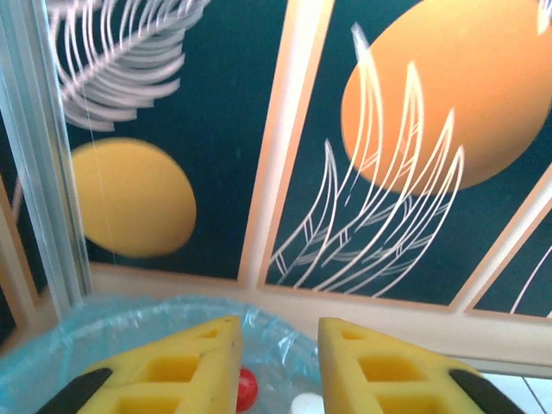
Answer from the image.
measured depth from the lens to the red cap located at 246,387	25.1cm
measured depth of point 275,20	32.0cm
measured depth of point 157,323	25.2cm
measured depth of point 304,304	54.9cm
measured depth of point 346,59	34.1cm
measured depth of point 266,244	47.8cm
